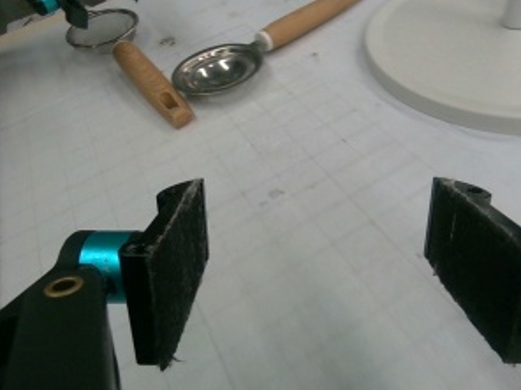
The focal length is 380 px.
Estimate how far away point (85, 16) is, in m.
0.275
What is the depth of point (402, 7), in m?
0.311
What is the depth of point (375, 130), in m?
0.237
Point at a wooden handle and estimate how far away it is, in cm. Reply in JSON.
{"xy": [155, 86], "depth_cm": 28.5}
